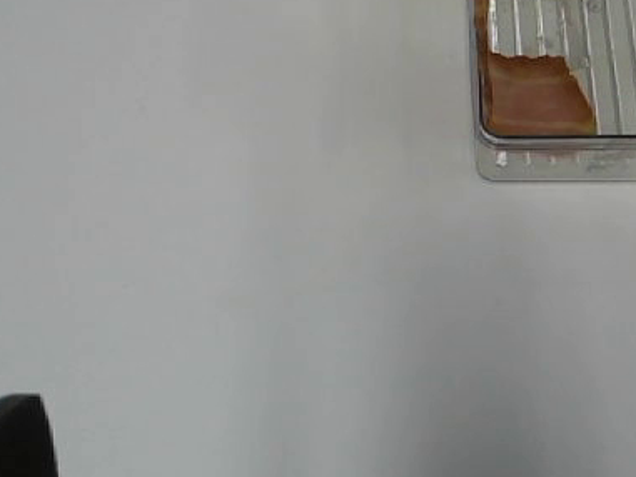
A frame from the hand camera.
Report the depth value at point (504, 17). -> I'd say 390mm.
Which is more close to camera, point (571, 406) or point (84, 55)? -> Point (571, 406) is closest.
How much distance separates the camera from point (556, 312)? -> The camera is 334mm from point (556, 312).
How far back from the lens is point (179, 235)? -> Roughly 355mm.
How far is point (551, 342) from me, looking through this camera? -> The depth is 330mm.
